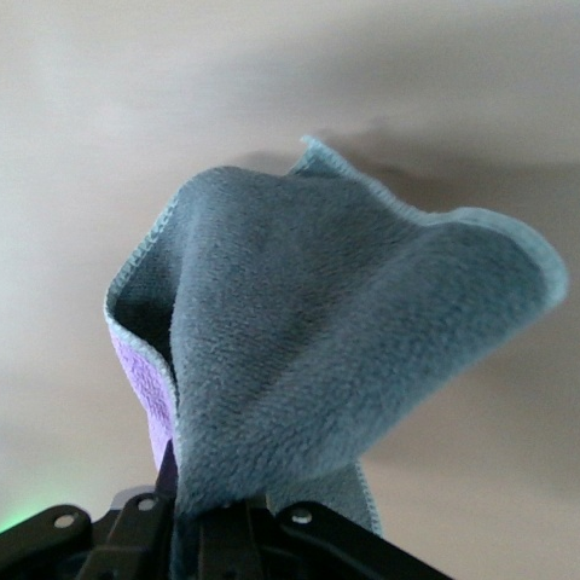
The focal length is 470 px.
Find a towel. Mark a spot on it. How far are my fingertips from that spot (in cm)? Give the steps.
Where the fingertips would meet: pixel (198, 462), depth ~ 16.4 cm
Towel: pixel (289, 311), depth ~ 12.8 cm
Ahead = object depth - fingertip depth = 12.8 - 16.4 = -3.6 cm
Right of the fingertips ~ 2.7 cm
Down from the fingertips ~ -5.4 cm
Total distance = sqrt(ahead**2 + right**2 + down**2) = sqrt((-3.6)**2 + 2.7**2 + (-5.4)**2) = 7.0 cm
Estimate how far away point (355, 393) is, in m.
0.11
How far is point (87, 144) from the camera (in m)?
0.30
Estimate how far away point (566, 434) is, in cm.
22.1
